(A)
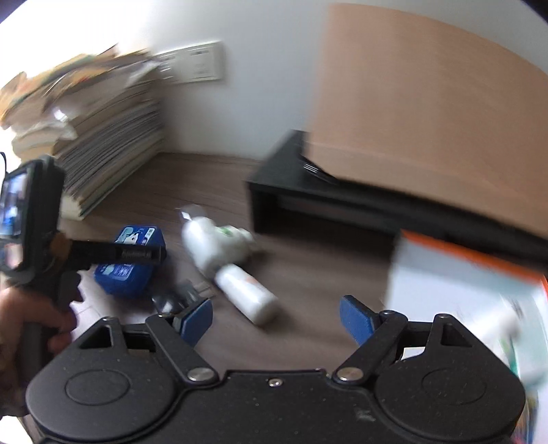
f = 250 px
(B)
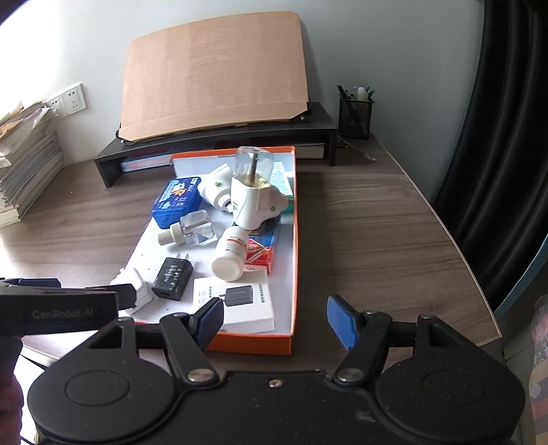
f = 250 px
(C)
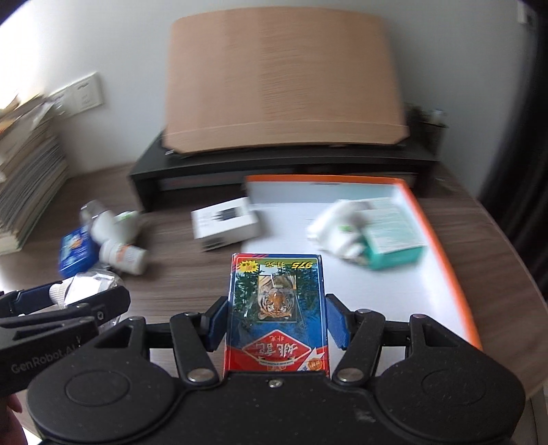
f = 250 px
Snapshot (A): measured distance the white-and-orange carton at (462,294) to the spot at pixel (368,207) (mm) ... 160
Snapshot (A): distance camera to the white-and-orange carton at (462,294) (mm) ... 239
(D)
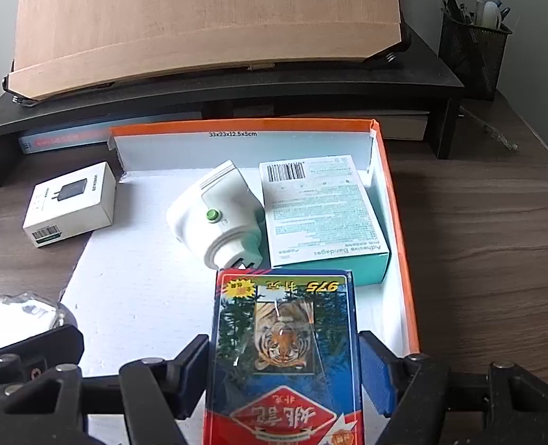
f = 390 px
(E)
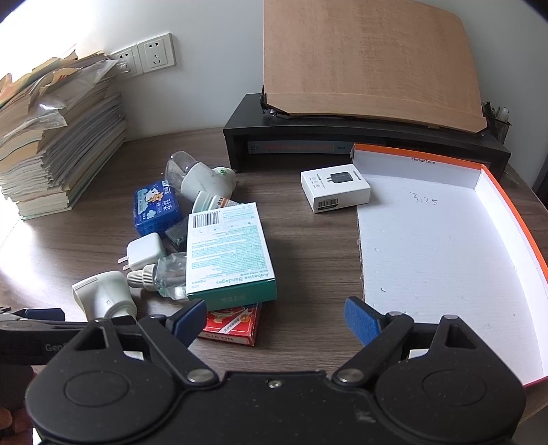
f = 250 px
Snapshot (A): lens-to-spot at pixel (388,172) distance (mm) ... 249
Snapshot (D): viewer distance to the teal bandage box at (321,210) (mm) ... 251
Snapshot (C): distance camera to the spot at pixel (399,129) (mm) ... 346
